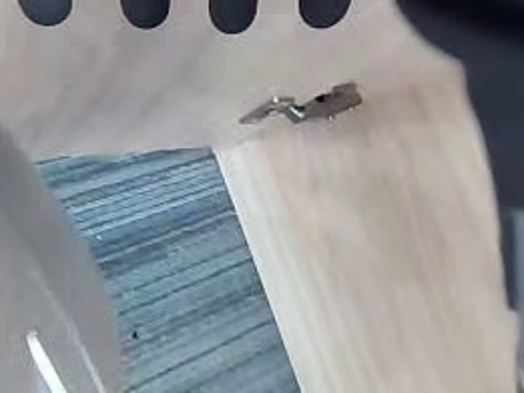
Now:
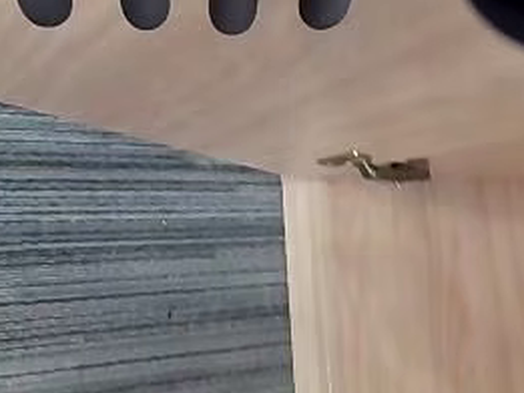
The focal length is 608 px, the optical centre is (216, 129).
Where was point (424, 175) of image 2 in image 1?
[355, 100]
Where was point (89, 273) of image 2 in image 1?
hidden
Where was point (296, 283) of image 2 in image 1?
[261, 254]
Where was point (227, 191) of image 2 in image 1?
[159, 181]
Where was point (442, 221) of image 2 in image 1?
[389, 143]
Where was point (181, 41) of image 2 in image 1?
[5, 18]
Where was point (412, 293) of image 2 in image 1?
[381, 227]
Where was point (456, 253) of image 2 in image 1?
[413, 171]
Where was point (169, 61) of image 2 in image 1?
[9, 51]
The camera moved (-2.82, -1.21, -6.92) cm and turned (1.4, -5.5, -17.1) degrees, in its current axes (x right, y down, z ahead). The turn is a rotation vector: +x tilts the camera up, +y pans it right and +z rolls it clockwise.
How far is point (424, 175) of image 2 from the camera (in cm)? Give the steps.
Match in image 1: (355, 100)
Lens distortion: small
Corrected for the turn = (355, 100) rotated by (-1.4, 5.5, 17.1) degrees = (417, 166)
Parallax in y = 166 - 175 = -9 px, too small to triangulate
Depth by eye ~ 56.4 cm
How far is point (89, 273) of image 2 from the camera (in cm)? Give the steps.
Match in image 1: hidden, so can't triangulate
Depth by eye ~ 59.5 cm
